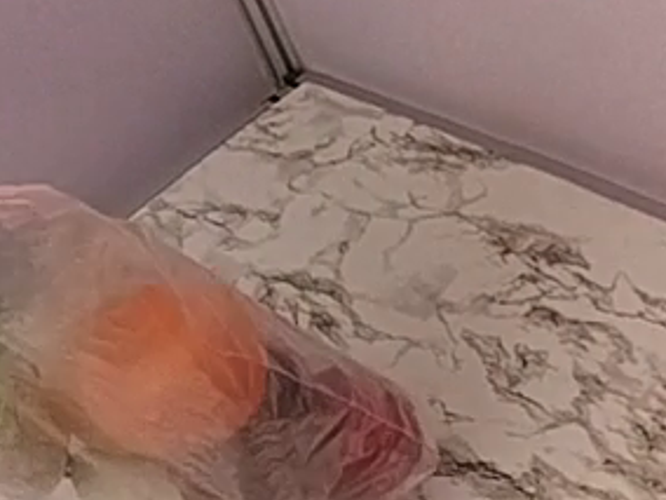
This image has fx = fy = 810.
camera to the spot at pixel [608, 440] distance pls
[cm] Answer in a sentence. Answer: The distance from the camera to the spot at pixel [608, 440] comes out to 45.0 cm.
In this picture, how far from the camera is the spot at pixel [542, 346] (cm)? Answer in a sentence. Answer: The estimated depth of the spot at pixel [542, 346] from the camera is 51.7 cm.
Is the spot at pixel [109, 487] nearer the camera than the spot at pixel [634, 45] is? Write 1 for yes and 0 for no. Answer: 1
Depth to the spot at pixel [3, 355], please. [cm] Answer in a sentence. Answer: The spot at pixel [3, 355] has a depth from the camera of 26.7 cm.
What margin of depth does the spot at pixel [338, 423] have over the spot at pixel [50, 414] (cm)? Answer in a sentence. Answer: The depth offset of the spot at pixel [338, 423] relative to the spot at pixel [50, 414] is 7.4 cm.
